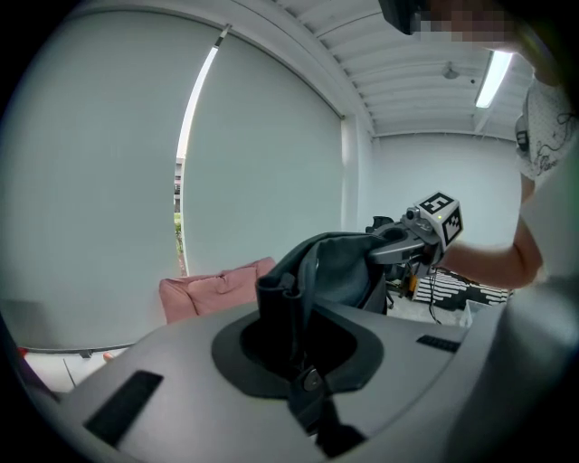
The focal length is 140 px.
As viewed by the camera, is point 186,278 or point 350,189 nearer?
point 186,278

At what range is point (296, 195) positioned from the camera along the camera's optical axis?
1010mm

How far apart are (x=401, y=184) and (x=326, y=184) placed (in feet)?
5.114

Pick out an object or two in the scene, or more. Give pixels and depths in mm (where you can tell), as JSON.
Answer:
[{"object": "pale blind", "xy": [262, 163], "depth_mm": 778}, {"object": "backpack", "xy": [336, 267]}, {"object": "pink seat", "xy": [212, 289], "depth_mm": 515}]

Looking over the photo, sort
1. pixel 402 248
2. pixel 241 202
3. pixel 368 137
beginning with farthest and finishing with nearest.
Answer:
pixel 368 137
pixel 241 202
pixel 402 248

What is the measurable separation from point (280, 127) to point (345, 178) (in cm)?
98.3

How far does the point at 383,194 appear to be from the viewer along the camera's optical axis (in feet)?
6.448

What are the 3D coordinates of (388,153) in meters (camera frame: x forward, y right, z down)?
(1.831, 1.637, -1.315)

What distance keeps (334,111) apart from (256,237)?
5.533ft

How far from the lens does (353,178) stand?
145.4 centimetres

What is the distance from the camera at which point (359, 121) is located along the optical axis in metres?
1.406

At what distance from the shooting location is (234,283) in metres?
0.594

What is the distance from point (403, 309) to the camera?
120.1 centimetres

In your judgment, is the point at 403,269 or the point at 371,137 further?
the point at 371,137

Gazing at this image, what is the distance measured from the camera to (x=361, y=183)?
4.913 feet

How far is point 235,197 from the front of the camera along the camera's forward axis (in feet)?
2.283

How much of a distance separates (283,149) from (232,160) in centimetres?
38.7

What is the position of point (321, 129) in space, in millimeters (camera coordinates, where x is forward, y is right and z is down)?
(1136, 293, -990)
